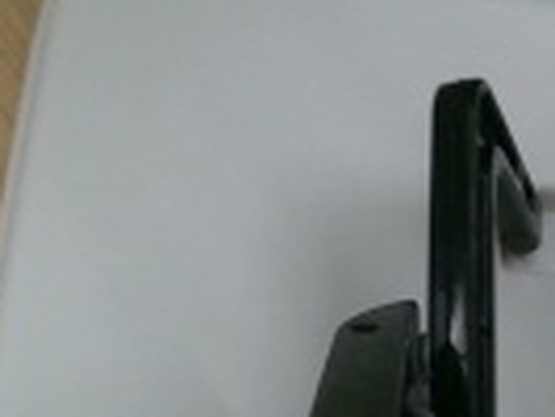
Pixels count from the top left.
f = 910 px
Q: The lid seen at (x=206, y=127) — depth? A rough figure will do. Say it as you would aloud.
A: Sixteen centimetres
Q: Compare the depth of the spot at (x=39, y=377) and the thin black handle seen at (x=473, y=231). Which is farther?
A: The spot at (x=39, y=377)
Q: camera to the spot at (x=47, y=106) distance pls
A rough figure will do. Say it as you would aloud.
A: Seventeen centimetres
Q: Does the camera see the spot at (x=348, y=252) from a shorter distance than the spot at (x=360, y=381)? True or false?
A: False
